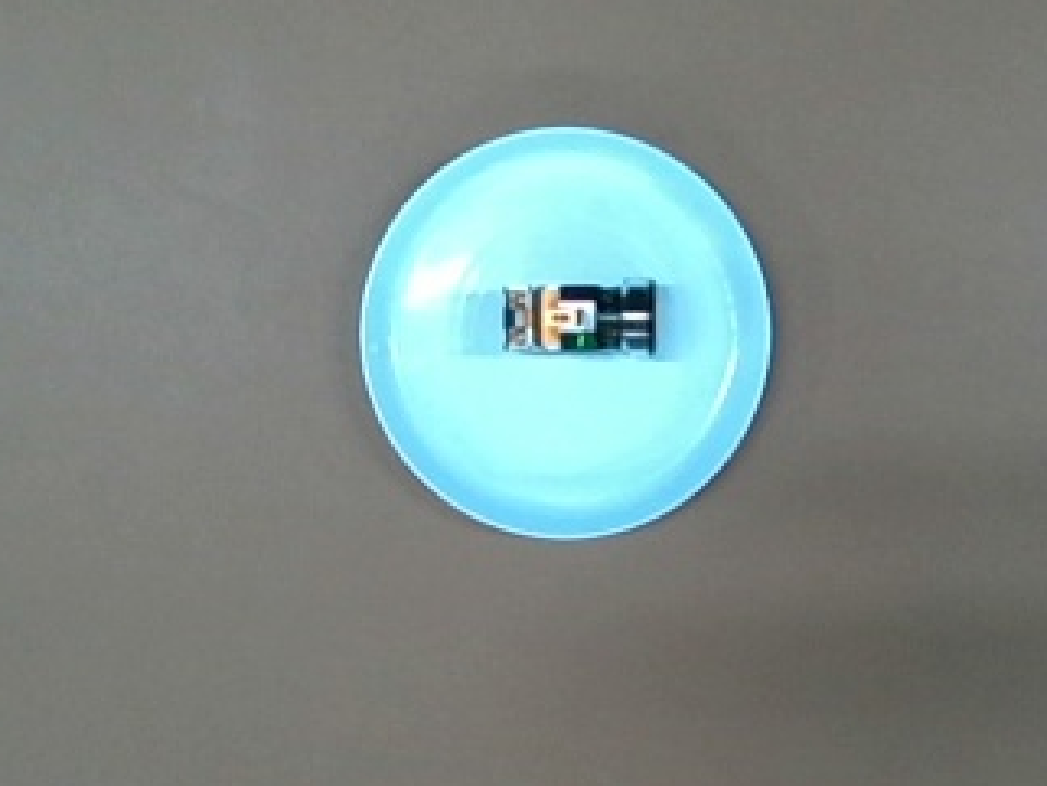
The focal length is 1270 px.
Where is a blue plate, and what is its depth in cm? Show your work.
Position in the image: (543, 445)
Edge pixels: (474, 150), (658, 517)
Apparent span = √((658 - 474)² + (517 - 150)²) = 411 px
Actual span ≈ 18.7 cm
Depth = focal length × actual span / apparent span = 1270 × 18.7 / 411 = 57.8 cm
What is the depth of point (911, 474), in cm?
59.8
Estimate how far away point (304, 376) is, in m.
0.588
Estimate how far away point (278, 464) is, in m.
0.590
